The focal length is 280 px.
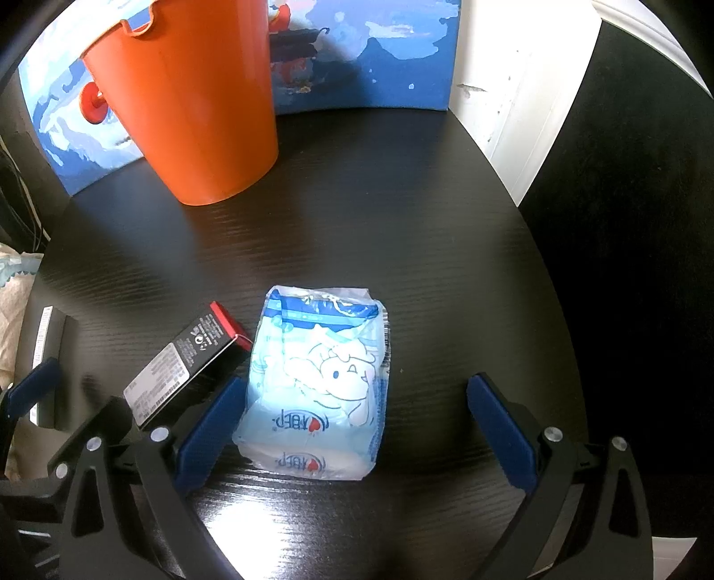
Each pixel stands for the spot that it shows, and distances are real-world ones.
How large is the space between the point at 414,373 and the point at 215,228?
5.61 inches

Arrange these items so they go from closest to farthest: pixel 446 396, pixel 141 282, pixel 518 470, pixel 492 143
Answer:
1. pixel 518 470
2. pixel 446 396
3. pixel 141 282
4. pixel 492 143

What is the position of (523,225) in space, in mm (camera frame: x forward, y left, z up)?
(153, -110, 50)

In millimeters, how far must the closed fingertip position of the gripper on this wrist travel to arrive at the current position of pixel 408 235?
80

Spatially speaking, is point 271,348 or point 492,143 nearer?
point 271,348

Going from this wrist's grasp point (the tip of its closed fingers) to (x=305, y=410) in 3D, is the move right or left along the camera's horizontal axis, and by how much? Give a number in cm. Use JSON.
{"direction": "left", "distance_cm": 2.0}

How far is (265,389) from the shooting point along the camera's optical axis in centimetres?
9.7

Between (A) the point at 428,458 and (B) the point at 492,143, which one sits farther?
(B) the point at 492,143

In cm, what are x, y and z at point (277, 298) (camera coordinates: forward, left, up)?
(11.3, 3.4, 0.1)

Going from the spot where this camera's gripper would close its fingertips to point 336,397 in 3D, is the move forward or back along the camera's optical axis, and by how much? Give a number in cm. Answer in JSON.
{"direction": "back", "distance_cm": 3.3}

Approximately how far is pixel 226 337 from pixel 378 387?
63 millimetres

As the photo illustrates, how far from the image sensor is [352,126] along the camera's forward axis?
0.199m

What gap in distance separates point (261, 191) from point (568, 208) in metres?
0.272

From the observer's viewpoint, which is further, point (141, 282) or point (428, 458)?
point (141, 282)

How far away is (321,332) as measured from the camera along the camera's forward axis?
0.349ft

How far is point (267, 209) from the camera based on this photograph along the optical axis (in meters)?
0.157

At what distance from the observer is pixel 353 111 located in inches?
8.32

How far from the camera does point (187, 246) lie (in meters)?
0.147

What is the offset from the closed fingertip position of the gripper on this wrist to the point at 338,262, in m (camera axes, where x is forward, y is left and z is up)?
(0.010, 0.011, 0.057)

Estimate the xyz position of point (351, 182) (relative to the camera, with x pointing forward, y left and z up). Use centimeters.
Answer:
(16.5, 0.4, 7.7)

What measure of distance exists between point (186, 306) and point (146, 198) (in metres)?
0.134

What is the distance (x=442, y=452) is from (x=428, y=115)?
0.268 meters

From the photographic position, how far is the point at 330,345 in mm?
104

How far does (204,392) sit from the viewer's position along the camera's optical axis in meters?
0.104

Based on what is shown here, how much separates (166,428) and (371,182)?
6.69 inches

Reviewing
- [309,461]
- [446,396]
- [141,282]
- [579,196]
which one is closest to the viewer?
[309,461]

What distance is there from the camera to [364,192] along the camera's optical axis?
16.1cm
